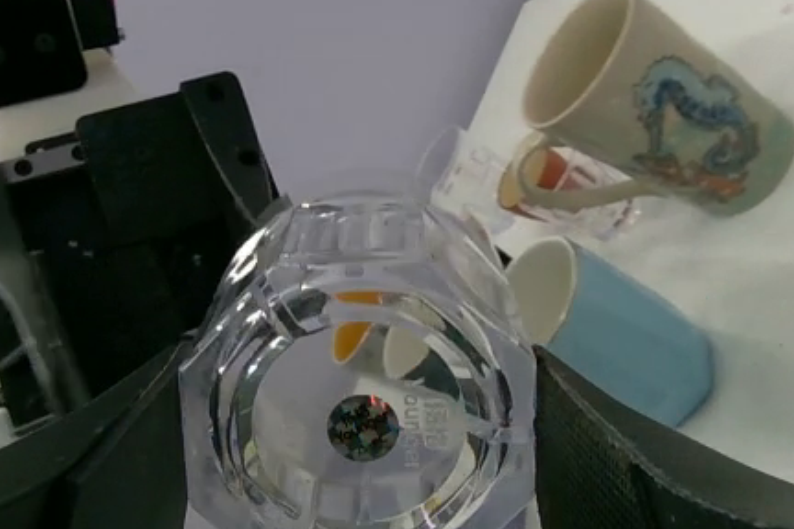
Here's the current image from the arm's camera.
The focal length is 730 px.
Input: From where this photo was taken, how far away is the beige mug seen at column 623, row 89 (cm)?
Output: 37.3 cm
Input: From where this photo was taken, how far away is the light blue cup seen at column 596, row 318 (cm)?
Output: 35.7 cm
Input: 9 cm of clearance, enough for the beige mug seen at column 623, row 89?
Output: no
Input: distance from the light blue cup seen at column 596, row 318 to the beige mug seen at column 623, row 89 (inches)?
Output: 4.7 in
